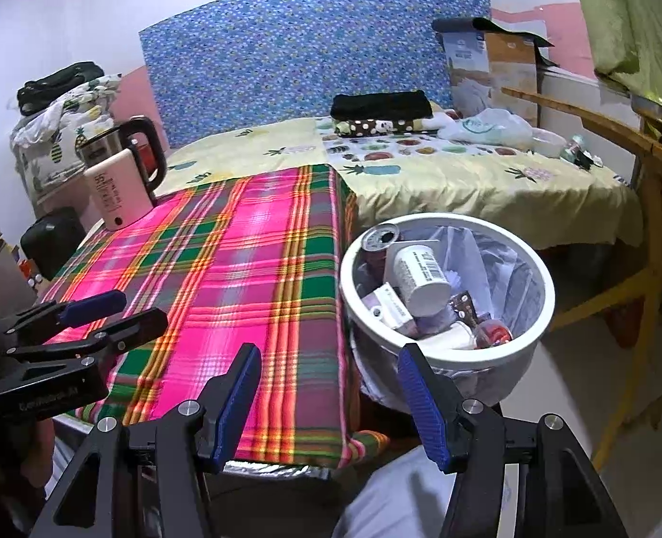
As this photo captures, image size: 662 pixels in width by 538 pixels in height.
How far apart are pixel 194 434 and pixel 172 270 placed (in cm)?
35.0

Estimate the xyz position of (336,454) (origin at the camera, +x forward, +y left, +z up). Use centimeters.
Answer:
(17.4, -0.4, -12.7)

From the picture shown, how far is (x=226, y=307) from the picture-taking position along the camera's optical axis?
0.294m

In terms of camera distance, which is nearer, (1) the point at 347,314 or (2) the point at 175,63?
(1) the point at 347,314

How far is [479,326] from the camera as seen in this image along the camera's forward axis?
0.265 metres

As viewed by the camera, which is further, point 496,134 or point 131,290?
point 496,134

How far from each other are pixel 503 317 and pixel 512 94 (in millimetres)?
428

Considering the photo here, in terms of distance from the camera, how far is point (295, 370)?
22.8 centimetres

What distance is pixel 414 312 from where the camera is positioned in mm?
276

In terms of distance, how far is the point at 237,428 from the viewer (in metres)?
0.080

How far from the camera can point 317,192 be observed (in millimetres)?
492

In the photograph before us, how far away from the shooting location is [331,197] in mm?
474

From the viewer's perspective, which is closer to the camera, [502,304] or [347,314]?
[347,314]

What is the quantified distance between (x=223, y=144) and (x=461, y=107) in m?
1.194

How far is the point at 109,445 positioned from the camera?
0.166 ft

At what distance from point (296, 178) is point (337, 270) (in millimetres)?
299

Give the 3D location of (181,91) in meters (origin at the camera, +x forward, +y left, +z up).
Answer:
(1.247, 0.809, 0.981)

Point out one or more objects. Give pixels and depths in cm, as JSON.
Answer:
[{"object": "white trash bin", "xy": [546, 294], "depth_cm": 24.2}, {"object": "electric kettle", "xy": [119, 175], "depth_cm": 47.0}, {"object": "white cup", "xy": [422, 277], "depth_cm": 26.1}]
